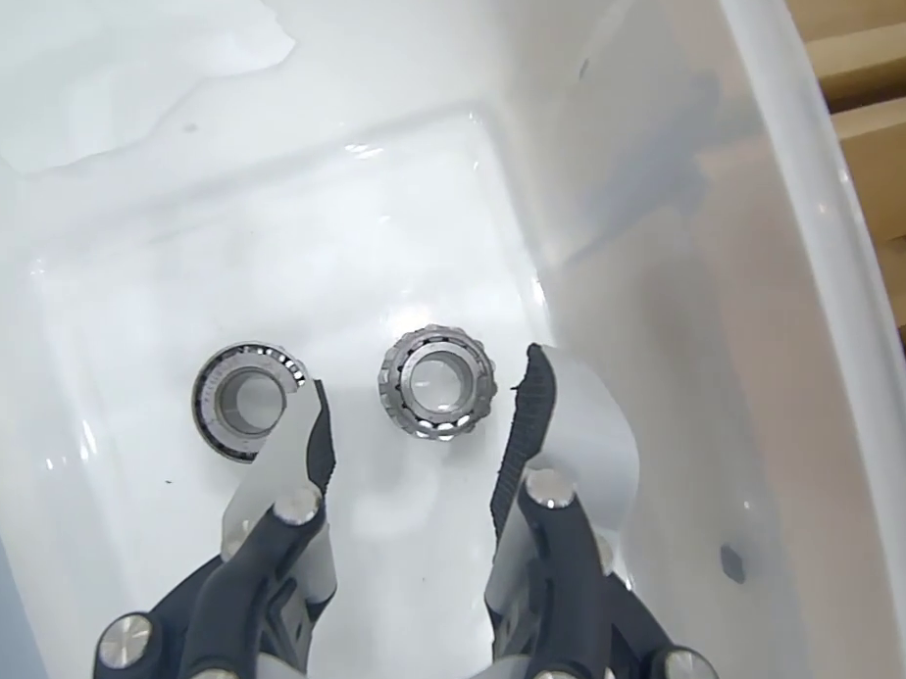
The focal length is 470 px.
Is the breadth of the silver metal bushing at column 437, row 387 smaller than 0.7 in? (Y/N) N
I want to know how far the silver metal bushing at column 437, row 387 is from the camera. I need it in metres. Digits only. 0.153
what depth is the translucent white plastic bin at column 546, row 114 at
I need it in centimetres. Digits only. 13.0
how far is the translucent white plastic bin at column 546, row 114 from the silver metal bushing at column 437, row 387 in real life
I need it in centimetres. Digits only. 8.6
